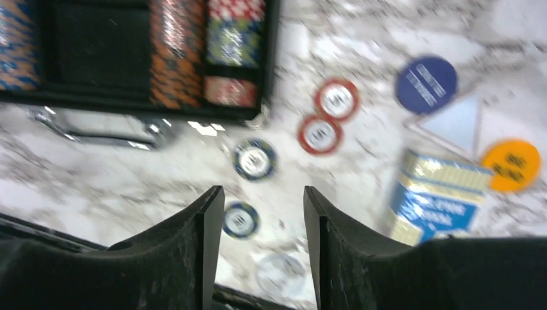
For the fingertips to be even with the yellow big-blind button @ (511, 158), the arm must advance 7.3 cm.
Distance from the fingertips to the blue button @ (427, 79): 17.5 cm.
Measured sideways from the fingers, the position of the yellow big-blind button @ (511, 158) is 21.4 cm right.
